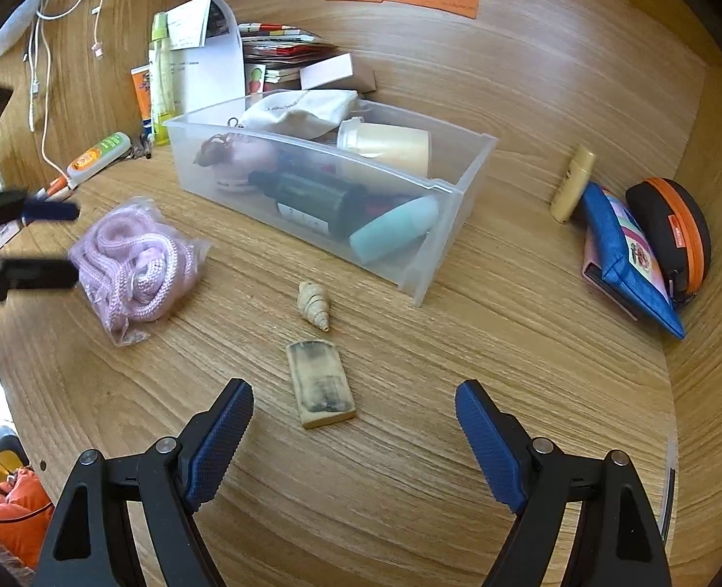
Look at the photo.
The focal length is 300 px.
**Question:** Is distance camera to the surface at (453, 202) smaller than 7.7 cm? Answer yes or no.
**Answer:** No.

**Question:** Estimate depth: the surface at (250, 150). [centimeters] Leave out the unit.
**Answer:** 16.7

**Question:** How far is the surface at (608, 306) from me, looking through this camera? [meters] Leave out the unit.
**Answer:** 0.210

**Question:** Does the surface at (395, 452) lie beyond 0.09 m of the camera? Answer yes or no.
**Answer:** Yes.

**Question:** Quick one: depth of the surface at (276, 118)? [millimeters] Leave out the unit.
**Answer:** 209

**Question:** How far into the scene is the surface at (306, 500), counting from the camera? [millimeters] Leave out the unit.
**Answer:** 97

